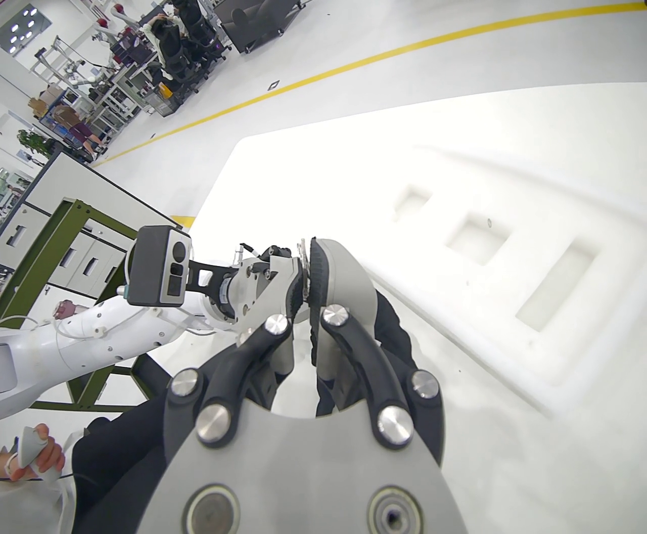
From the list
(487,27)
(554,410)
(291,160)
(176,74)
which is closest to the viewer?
(554,410)

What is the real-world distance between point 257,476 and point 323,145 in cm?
52.8

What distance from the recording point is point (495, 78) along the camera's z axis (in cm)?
110.9

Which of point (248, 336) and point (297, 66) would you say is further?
point (297, 66)

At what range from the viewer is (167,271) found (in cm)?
18.9

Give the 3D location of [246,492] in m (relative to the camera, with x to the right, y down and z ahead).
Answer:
(-0.014, 0.049, 0.047)

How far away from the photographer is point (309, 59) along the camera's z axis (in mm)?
2241

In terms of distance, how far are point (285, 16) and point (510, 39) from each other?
3073 millimetres

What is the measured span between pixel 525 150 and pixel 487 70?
4.459ft

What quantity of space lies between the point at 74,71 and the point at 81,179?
532.5 centimetres

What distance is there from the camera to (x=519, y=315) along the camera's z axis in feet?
0.687

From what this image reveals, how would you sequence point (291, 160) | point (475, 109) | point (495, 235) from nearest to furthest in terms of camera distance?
1. point (495, 235)
2. point (475, 109)
3. point (291, 160)

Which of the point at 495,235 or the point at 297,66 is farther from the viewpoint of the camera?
the point at 297,66

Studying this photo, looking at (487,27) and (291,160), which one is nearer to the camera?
(291,160)

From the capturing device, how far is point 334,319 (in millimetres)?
86

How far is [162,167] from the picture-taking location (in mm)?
2939

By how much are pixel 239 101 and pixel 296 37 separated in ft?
3.394

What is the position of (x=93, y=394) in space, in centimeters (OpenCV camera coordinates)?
(-73.7, 45.7, 75.4)

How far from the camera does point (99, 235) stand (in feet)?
4.754

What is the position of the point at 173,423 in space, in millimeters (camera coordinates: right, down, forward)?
(-37, 44, 61)

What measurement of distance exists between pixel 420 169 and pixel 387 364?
1.035ft

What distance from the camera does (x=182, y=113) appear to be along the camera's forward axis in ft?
11.814

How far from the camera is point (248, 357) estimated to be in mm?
74
